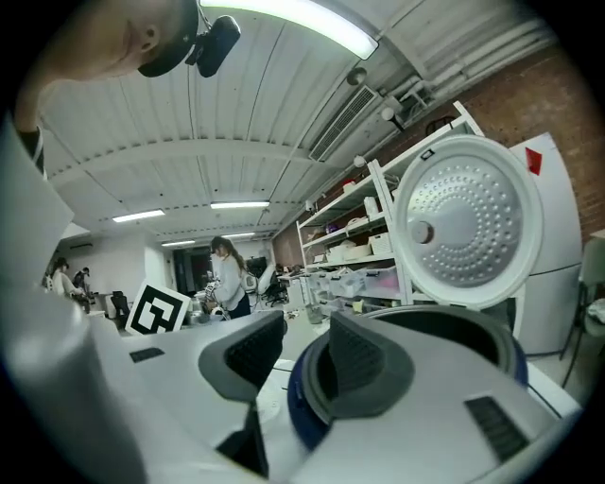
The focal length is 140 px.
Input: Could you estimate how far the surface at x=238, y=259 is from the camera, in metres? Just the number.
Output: 1.515
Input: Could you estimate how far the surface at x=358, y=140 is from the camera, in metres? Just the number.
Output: 1.610
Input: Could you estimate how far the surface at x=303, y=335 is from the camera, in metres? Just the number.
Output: 1.923
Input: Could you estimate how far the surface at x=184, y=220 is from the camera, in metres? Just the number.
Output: 3.306
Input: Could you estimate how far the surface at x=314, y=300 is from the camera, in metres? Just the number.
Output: 2.844
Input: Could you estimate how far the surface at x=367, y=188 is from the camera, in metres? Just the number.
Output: 1.574
